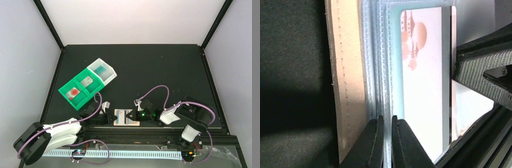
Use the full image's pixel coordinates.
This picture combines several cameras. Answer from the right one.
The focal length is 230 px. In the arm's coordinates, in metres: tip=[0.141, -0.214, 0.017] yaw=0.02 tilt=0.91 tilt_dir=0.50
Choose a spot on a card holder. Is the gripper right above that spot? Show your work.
Card holder: pixel (345, 61)
Spot straight below the gripper: (386, 130)
Gap right in the picture ~ -0.016 m
Gap up in the picture ~ 0.029 m
Picture right, in the arm's axes = (cos(yaw), sin(yaw)) = (cos(0.02), sin(0.02)) = (1.000, 0.020)
Picture up, in the arm's axes = (-sin(yaw), cos(yaw)) = (-0.020, 1.000)
Move = gap right * picture right + gap up * picture up = -0.016 * (1.000, 0.020) + 0.029 * (-0.020, 1.000) = (-0.017, 0.029) m
New position = tip + move = (0.141, -0.214) + (-0.017, 0.029) = (0.124, -0.185) m
Length of the move = sqrt((-0.017)**2 + 0.029**2) = 0.034 m
Lined up (within 0.02 m)? 0.034 >= 0.02, so no
